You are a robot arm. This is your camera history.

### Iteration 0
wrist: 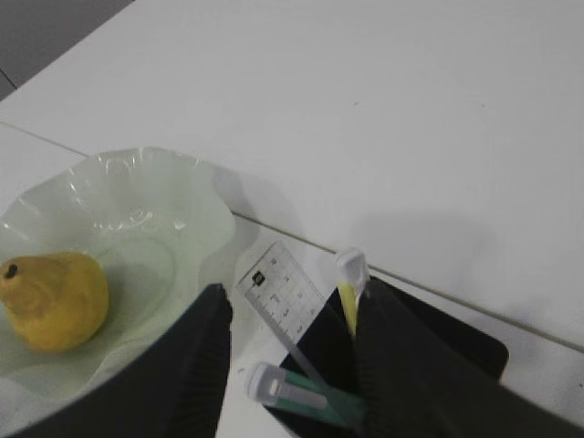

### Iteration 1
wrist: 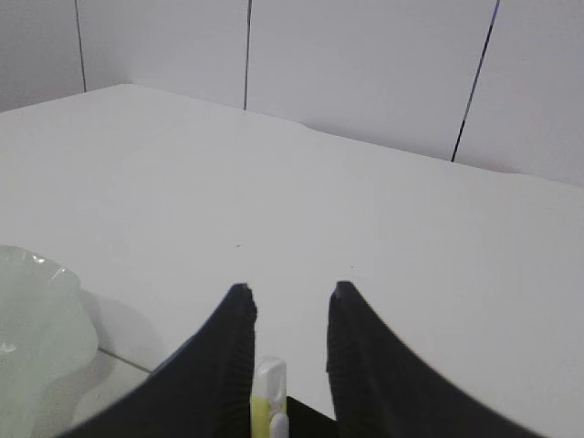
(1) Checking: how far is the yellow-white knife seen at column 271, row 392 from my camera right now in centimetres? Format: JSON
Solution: {"result_cm": 17.1}
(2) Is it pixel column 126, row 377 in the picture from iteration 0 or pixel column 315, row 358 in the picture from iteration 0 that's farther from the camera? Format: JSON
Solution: {"result": "pixel column 315, row 358 in the picture from iteration 0"}
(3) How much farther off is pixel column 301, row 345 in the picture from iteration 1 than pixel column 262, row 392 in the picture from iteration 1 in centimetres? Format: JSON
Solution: {"result_cm": 17.5}
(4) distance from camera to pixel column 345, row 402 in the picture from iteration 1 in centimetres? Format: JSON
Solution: {"result_cm": 9.6}
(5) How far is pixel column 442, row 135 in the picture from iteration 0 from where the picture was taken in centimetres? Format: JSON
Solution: {"result_cm": 39.3}
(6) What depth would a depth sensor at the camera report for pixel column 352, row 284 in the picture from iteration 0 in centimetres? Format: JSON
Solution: {"result_cm": 19.7}
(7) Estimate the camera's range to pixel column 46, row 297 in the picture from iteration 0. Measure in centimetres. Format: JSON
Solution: {"result_cm": 29.7}
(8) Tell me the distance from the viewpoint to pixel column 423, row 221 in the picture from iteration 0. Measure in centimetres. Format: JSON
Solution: {"result_cm": 34.0}
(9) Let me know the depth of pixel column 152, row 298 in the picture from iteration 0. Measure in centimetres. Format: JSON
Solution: {"result_cm": 35.1}
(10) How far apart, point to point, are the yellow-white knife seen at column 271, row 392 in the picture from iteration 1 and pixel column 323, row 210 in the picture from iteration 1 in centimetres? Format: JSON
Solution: {"result_cm": 38.0}
